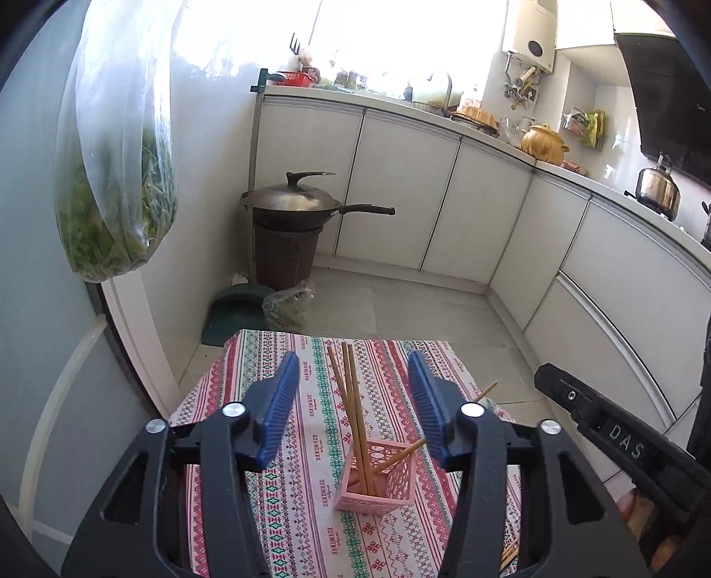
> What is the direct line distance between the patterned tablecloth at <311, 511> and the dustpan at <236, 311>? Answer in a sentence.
The actual distance between the patterned tablecloth at <311, 511> and the dustpan at <236, 311> is close to 69.3 cm.
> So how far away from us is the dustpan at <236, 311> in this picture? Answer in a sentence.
The dustpan at <236, 311> lies at roughly 83.0 cm from the camera.
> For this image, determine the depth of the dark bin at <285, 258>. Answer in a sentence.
The picture puts the dark bin at <285, 258> at a depth of 90.2 cm.
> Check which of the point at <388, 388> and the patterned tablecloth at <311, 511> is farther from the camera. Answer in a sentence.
Measured from the camera, the farther of the point at <388, 388> and the patterned tablecloth at <311, 511> is the point at <388, 388>.
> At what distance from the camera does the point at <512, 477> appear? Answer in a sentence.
From the lens, the point at <512, 477> is about 32.0 cm away.
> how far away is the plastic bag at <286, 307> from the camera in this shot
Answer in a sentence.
The range from the camera to the plastic bag at <286, 307> is 77.3 cm.
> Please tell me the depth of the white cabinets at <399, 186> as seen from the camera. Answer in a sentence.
In camera coordinates, the white cabinets at <399, 186> have a depth of 103.5 cm.
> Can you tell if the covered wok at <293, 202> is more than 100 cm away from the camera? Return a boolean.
False
